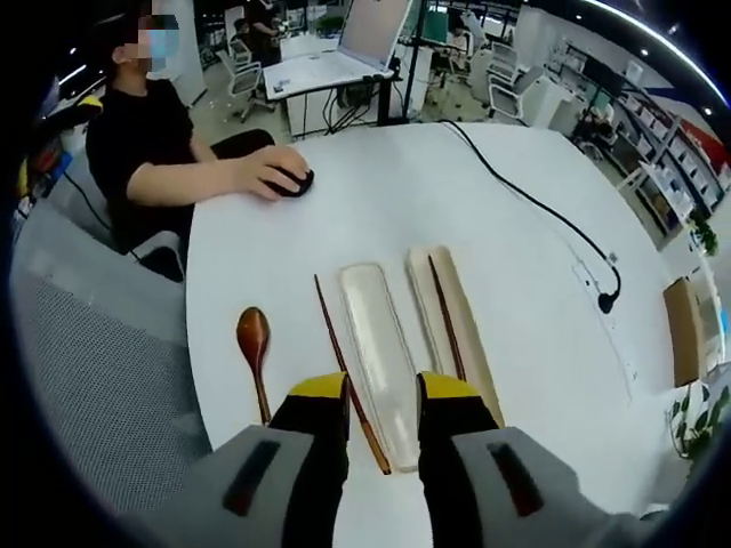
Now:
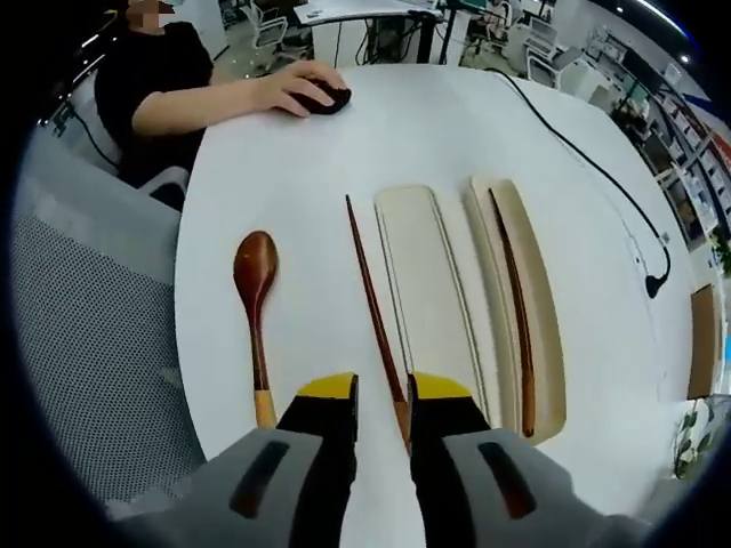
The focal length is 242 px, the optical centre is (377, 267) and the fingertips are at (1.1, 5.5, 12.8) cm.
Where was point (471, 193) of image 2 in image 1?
[412, 263]
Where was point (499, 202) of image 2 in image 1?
[437, 267]
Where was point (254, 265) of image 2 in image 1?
[252, 333]
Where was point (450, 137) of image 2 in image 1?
[398, 210]
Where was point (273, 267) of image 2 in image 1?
[266, 335]
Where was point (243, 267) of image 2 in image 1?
[244, 334]
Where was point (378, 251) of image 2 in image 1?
[341, 320]
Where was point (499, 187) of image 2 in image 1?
[437, 253]
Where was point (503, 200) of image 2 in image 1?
[440, 264]
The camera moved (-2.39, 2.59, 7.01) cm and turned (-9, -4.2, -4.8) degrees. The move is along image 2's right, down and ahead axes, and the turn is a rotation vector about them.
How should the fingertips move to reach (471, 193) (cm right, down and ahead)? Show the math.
In image 1: (412, 263)
Lens distortion: too large to triangulate
Depth by eye ≈ 21.1 cm
Right of the camera ≈ 8.9 cm
Down from the camera ≈ -7.0 cm
Offset = (right, down, depth) - fingertips = (8.9, -7.0, 21.1) - (1.1, 5.5, 12.8) = (7.8, -12.5, 8.3) cm
If I closed now, would that point be between the fingertips? no
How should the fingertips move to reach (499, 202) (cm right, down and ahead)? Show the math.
In image 1: (437, 267)
Lens distortion: too large to triangulate
Depth by eye ≈ 20.3 cm
Right of the camera ≈ 11.5 cm
Down from the camera ≈ -6.1 cm
Offset = (right, down, depth) - fingertips = (11.5, -6.1, 20.3) - (1.1, 5.5, 12.8) = (10.4, -11.6, 7.5) cm
If I closed now, would that point be between the fingertips? no
